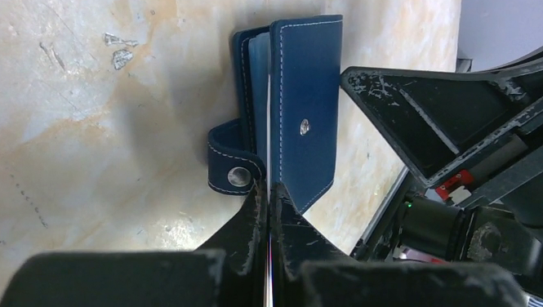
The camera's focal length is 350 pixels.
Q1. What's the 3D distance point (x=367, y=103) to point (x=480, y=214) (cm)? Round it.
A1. around 23 centimetres

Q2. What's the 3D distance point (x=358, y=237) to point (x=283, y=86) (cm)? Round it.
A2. around 24 centimetres

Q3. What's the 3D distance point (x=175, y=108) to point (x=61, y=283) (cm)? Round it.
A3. around 12 centimetres

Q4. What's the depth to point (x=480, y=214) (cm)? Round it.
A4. around 35 centimetres

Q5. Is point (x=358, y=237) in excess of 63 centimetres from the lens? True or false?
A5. false

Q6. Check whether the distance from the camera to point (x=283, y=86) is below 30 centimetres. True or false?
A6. true

